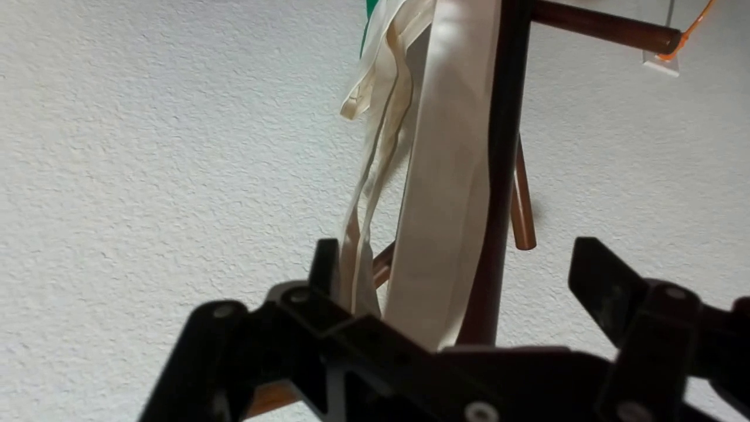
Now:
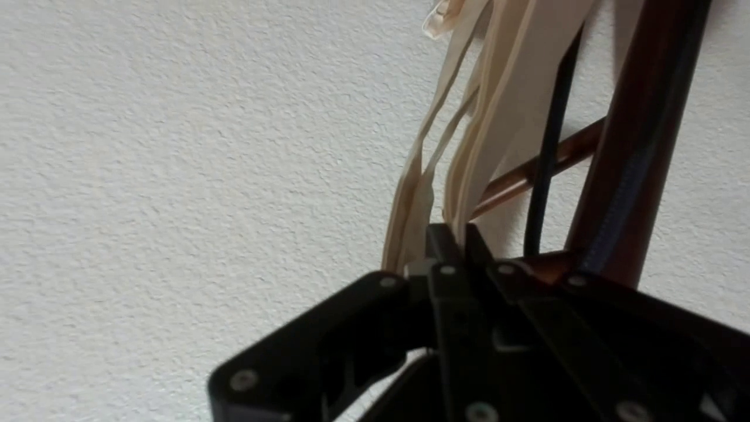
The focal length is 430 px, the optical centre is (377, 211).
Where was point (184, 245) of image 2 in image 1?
[58, 381]
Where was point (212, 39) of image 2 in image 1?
[98, 166]
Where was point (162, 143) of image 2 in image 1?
[38, 274]
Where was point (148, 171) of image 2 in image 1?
[20, 305]
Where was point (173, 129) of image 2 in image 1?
[52, 258]
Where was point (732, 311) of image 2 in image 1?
hidden
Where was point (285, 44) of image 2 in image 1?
[174, 164]
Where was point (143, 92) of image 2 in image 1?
[20, 225]
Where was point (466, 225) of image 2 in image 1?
on the gripper
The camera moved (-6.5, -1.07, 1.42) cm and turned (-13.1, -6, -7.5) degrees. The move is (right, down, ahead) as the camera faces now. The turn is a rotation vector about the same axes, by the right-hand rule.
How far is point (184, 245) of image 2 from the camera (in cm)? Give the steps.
Match in image 1: (58, 381)
Lens distortion: small
Corrected for the turn = (58, 381) rotated by (13.1, 6, 7.5) degrees = (125, 233)
Parallax in x = 125 - 184 = -59 px
Pixels from centre = 125 - 377 = -252 px
Depth = (focal length × move right - pixels from centre × move ahead) / parallax = (430 × (-6.5) - (-252) × 1.42) / (-59) = (-2795 - (-357.84)) / (-59) = -2437.16 / (-59) = 41.3 cm
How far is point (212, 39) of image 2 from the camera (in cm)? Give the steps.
Match in image 1: (98, 166)
Lens distortion: small
Corrected for the turn = (98, 166) rotated by (13.1, 6, 7.5) degrees = (158, 34)
Parallax in x = 158 - 212 = -54 px
Pixels from centre = 158 - 377 = -219 px
Depth = (focal length × move right - pixels from centre × move ahead) / parallax = (430 × (-6.5) - (-219) × 1.42) / (-54) = (-2795 - (-310.98)) / (-54) = -2484.02 / (-54) = 46.0 cm
